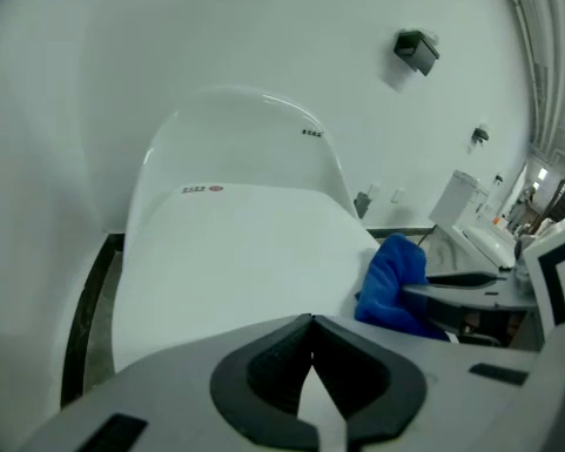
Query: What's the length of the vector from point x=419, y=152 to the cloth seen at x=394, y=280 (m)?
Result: 1.071 meters
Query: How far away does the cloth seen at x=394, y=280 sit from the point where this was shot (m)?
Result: 0.149 meters
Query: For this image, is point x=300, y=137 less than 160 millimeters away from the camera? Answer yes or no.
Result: no
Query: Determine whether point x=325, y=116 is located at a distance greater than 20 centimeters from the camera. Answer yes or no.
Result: yes
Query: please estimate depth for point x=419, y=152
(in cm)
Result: 80.6 centimeters
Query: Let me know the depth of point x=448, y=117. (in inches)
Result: 27.4 inches
